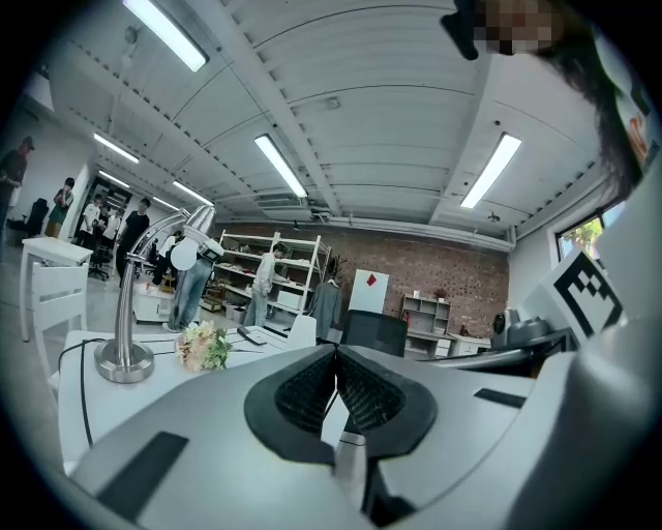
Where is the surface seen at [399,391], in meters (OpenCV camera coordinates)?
(0.038, 0.072, 0.073)

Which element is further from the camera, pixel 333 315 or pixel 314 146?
pixel 333 315

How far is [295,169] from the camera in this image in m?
2.317

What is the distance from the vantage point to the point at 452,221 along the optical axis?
2577mm

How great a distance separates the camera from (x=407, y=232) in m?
2.746

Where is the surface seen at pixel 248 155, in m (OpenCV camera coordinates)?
(-1.401, -1.846, 2.091)

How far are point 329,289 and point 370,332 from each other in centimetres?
155.5

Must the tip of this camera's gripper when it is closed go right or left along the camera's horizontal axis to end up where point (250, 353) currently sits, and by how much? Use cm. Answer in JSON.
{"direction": "left", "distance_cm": 30.3}

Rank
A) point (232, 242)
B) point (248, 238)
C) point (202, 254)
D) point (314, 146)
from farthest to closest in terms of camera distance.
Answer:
point (232, 242) → point (248, 238) → point (314, 146) → point (202, 254)

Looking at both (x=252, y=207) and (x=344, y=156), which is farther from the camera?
(x=252, y=207)

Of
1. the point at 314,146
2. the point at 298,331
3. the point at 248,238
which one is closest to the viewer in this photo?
the point at 298,331

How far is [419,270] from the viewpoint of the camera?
9.057ft

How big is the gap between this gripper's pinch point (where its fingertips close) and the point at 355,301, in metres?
2.338

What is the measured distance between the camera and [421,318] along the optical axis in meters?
2.539

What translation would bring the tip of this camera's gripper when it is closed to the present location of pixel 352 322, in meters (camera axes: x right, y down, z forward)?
(0.135, 0.369, 1.040)

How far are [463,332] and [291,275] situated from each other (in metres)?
3.614

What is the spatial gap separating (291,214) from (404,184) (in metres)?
2.423

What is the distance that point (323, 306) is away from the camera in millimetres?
2577

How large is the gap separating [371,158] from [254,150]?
178.6 centimetres

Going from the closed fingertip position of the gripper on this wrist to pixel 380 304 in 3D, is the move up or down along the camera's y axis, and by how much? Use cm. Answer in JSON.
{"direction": "down", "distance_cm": 51.5}

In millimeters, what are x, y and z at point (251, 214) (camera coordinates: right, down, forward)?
(-2355, -1514, 4114)

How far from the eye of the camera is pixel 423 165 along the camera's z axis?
1655 mm

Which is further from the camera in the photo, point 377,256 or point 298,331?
point 377,256

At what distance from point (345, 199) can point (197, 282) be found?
2.808 meters

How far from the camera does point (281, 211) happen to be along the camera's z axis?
3.324 metres

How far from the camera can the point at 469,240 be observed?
92.27 inches

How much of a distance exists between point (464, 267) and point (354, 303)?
7.494 ft
